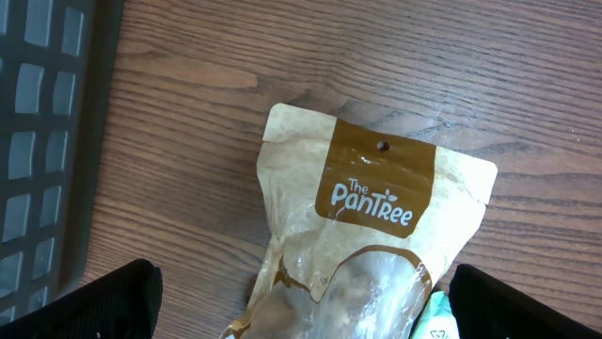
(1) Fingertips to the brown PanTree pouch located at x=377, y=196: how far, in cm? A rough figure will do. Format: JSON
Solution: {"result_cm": 10}
